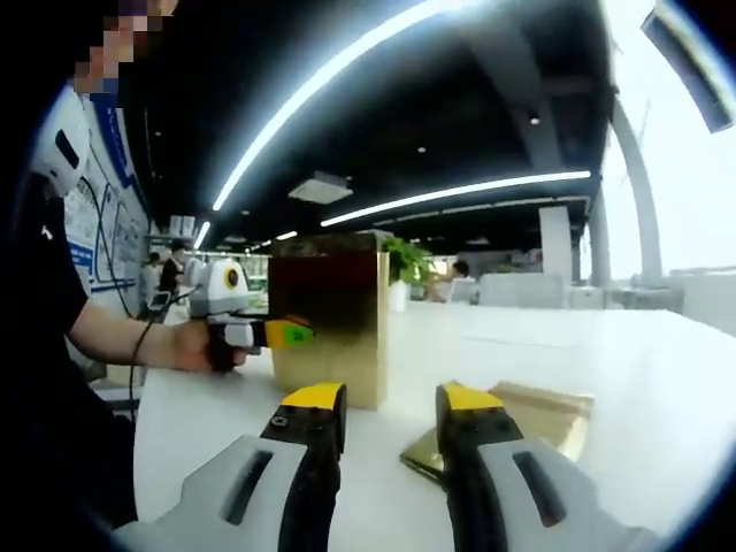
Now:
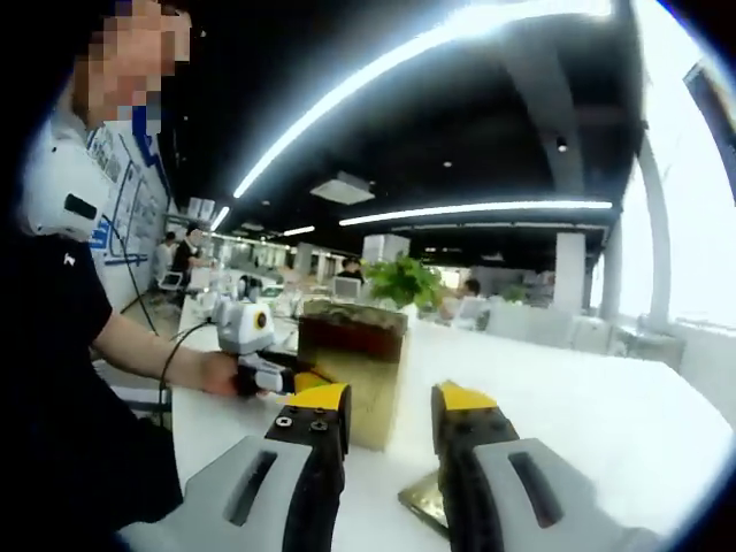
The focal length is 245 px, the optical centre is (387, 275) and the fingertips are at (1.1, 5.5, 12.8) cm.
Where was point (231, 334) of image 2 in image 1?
[201, 293]
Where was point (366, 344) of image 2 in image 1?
[346, 286]
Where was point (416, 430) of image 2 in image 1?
[412, 385]
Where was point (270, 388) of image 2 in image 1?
[242, 344]
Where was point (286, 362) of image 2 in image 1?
[258, 318]
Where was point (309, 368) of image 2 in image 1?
[283, 316]
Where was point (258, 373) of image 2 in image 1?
[226, 327]
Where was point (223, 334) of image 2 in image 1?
[193, 296]
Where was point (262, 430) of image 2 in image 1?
[250, 416]
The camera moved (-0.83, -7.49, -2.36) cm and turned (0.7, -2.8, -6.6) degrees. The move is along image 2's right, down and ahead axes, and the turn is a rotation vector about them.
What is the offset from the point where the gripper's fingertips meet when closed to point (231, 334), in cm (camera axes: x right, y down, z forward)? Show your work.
In image 1: (201, 293)
Lens distortion: too large to triangulate
Estimated depth ≈ 26.0 cm
Right of the camera ≈ -20.0 cm
Down from the camera ≈ 7.5 cm
From the fingertips = (right, down, depth) - fingertips = (-20.0, 7.5, 26.0) - (1.1, 5.5, 12.8) = (-21.1, 2.0, 13.2) cm
If I closed now, would that point be between the fingertips? no
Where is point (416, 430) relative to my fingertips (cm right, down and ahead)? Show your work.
In image 1: (412, 385)
Lens distortion: too large to triangulate
Estimated depth ≈ 29.8 cm
Right of the camera ≈ 4.2 cm
Down from the camera ≈ 22.2 cm
From the fingertips = (right, down, depth) - fingertips = (4.2, 22.2, 29.8) - (1.1, 5.5, 12.8) = (3.1, 16.7, 17.0) cm
If I closed now, would that point be between the fingertips? no
